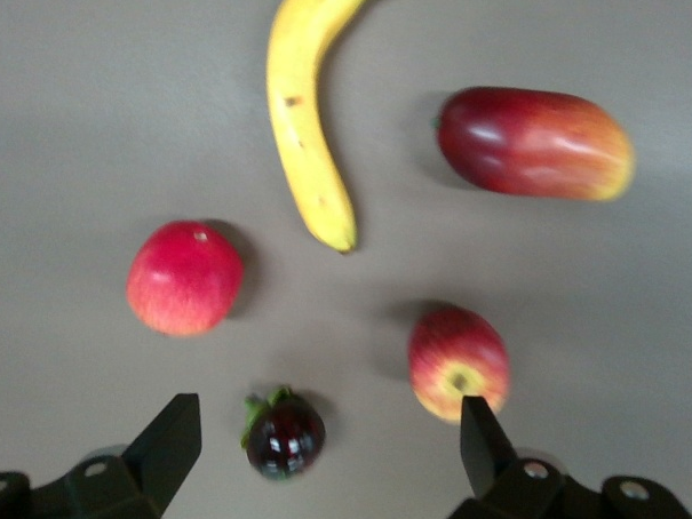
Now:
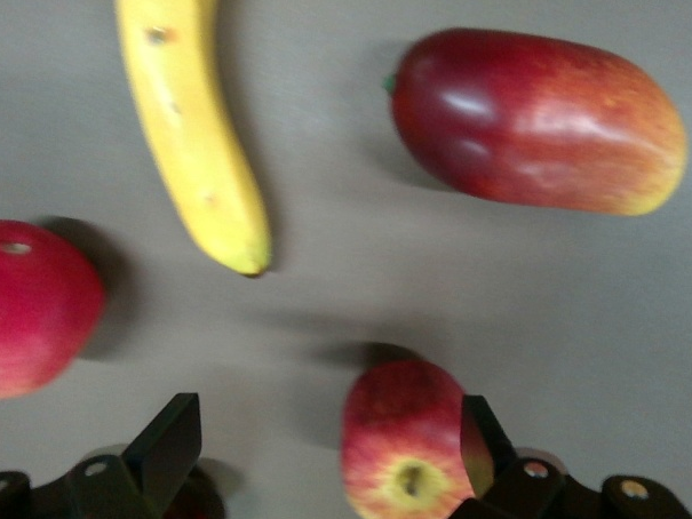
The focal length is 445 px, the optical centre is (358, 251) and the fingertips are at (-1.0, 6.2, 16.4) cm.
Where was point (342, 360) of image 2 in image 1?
[405, 312]
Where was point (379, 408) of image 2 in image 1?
[435, 333]
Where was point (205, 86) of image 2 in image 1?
[318, 129]
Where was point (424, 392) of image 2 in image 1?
[465, 323]
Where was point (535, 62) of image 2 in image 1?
[526, 107]
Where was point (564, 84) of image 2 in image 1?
[545, 119]
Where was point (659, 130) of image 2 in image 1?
[608, 144]
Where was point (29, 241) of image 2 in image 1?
[205, 232]
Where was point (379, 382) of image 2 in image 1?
[433, 320]
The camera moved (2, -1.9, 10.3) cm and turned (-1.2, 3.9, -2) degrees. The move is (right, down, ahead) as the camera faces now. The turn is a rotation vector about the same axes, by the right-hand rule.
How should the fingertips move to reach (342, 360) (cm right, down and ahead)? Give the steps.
In image 1: (405, 312)
Lens distortion: small
Without the rotation = (405, 312) rotated by (1.2, -3.9, 2) degrees = (372, 303)
Shift in y = 303 - 360 = -57 px
Pixels from centre = 303 - 251 = 52 px
Depth = (focal length × move down - pixels from centre × move ahead) / shift = (445 × (-1.9) - 52 × 10.3) / (-57) = (-845.5 - 535.6) / (-57) = -1381.1 / (-57) = 24.2 cm
Right of the camera = (x - centre x) × depth / focal length = (342 - 358) × 24.2 / 445 = -0.9 cm
Down from the camera = (y - centre y) × depth / focal length = (360 - 251) × 24.2 / 445 = 5.9 cm
From the fingertips = (right, down, depth) - fingertips = (-0.9, 5.9, 24.2) - (-1.0, 6.2, 16.4) = (0.1, -0.3, 7.8) cm
Between the fingers? no
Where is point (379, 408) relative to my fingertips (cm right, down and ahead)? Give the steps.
In image 1: (435, 333)
Lens distortion: small
Without the rotation = (435, 333) rotated by (1.2, -3.9, 2) degrees = (401, 325)
Shift in y = 325 - 408 = -83 px
Pixels from centre = 325 - 251 = 74 px
Depth = (focal length × move down - pixels from centre × move ahead) / shift = (445 × (-1.9) - 74 × 10.3) / (-83) = (-845.5 - 762.2) / (-83) = -1607.7 / (-83) = 19.4 cm
Right of the camera = (x - centre x) × depth / focal length = (379 - 358) × 19.4 / 445 = 0.9 cm
Down from the camera = (y - centre y) × depth / focal length = (408 - 251) × 19.4 / 445 = 6.8 cm
From the fingertips = (right, down, depth) - fingertips = (0.9, 6.8, 19.4) - (-1.0, 6.2, 16.4) = (1.9, 0.6, 3.0) cm
Between the fingers? no
